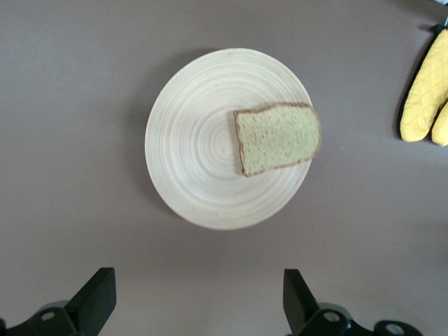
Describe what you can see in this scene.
A slice of bread lies on a round, pale plate with a swirled pattern, set on a plain grey surface. Part of a yellow item with black edging, which looks like an oven mitt, is at the right edge. Two black gripper fingers reach in from the bottom of the view.
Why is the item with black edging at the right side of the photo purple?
It isn't purple; the item with black edging is yellow.
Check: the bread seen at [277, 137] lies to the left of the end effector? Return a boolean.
False
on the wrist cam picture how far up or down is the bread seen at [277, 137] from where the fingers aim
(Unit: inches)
4.0 inches up.
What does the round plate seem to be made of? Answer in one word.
Wood
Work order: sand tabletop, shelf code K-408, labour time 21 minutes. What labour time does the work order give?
The work order gives a labour time of 21 minutes.
